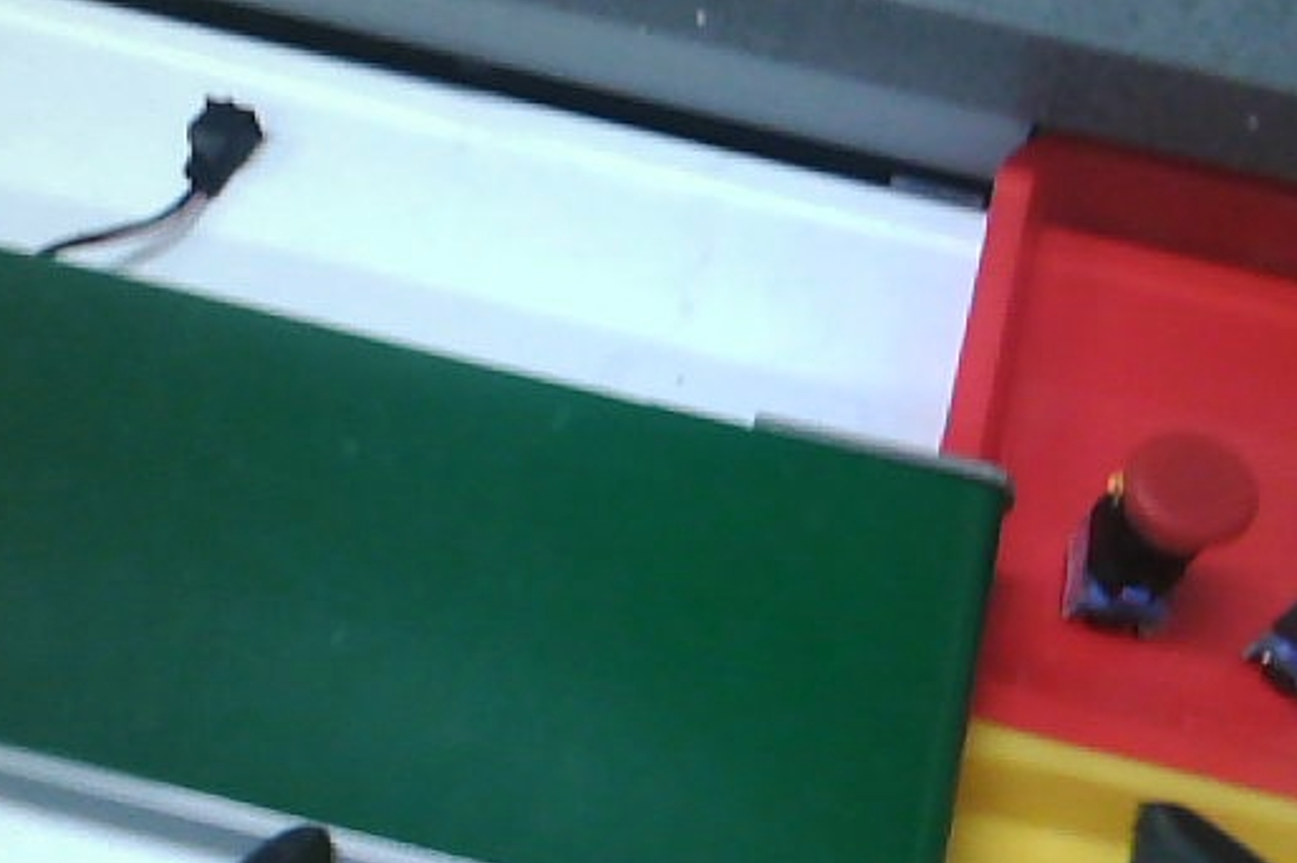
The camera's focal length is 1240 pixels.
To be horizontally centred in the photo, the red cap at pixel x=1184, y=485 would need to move left.
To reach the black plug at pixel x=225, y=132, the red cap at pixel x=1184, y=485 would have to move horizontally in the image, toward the left.
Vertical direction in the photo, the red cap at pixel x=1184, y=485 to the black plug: up.
